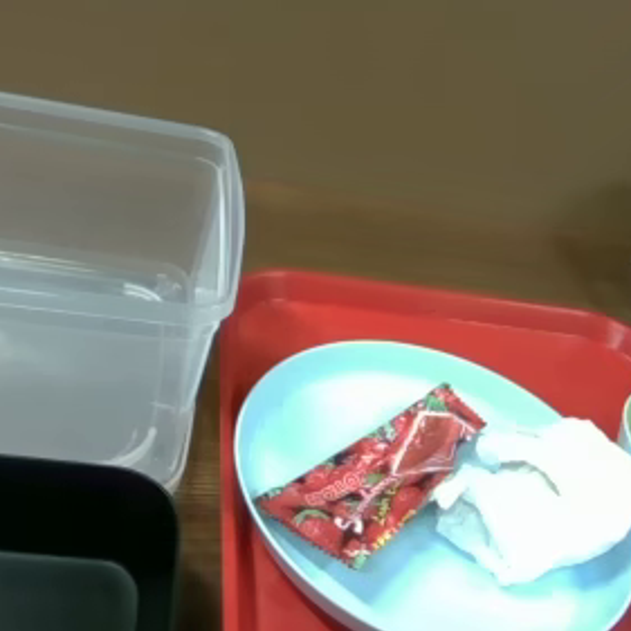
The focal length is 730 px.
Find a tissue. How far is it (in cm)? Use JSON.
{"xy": [549, 497], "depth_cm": 30.7}
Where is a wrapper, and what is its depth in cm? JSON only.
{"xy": [373, 474], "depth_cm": 32.5}
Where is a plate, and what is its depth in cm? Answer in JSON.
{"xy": [326, 396], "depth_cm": 38.3}
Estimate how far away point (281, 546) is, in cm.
29.7
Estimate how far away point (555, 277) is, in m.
0.592
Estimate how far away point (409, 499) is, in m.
0.309
